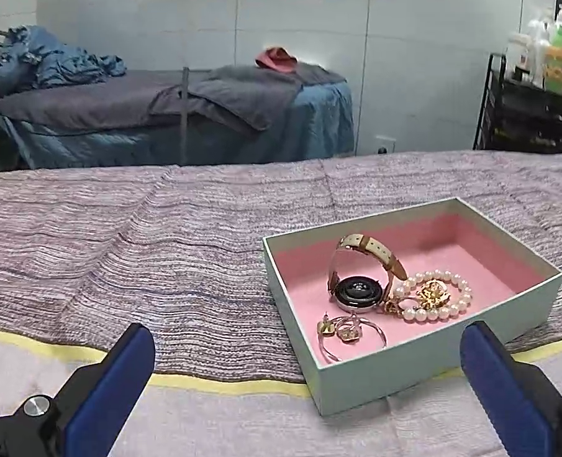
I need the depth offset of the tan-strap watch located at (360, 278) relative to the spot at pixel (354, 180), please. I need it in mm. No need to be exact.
-187 mm
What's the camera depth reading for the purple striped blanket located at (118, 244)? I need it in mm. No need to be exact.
370 mm
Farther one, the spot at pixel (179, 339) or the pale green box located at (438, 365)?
the spot at pixel (179, 339)
